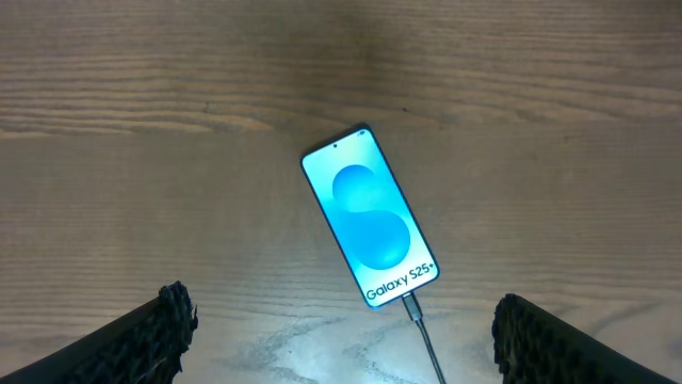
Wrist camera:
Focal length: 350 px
To fit around the phone, the fingers should spread 7.3 cm.
Along the camera's viewing axis, the phone is 32.7 cm out.
The longest visible dimension of the phone is 15.8 cm.
